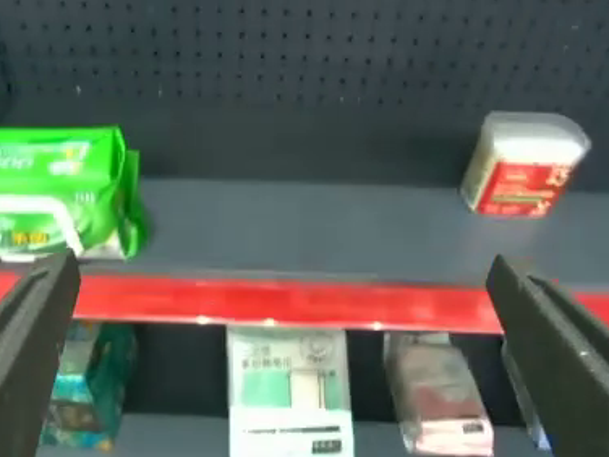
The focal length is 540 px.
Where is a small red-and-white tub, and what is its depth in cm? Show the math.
Pixel: (525, 164)
Opposite edges: (508, 215), (543, 114)
Span in pixels = √((543 - 508)² + (215 - 114)²) = 107 px
True span ≈ 9.6 cm
Depth = focal length · true span / span in pixels = 540 · 9.6 / 107 = 48.4 cm
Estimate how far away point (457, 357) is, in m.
0.873
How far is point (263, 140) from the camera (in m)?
0.622
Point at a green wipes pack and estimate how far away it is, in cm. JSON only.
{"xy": [2, 192], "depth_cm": 39.7}
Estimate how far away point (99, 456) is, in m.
0.829
